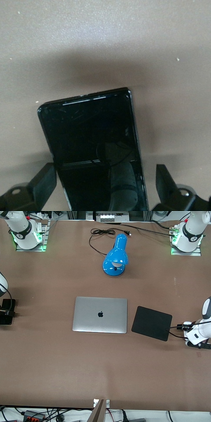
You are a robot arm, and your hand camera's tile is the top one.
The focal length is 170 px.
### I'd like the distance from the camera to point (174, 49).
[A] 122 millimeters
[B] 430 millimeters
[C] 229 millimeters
[A] 122 millimeters

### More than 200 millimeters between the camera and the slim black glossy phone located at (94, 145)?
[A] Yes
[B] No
[B] No

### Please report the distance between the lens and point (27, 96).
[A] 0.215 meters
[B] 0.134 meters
[B] 0.134 meters

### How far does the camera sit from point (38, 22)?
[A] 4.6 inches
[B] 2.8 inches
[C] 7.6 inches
[A] 4.6 inches

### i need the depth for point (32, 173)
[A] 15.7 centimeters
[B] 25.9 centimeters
[A] 15.7 centimeters

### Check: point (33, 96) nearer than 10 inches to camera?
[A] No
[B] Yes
[B] Yes

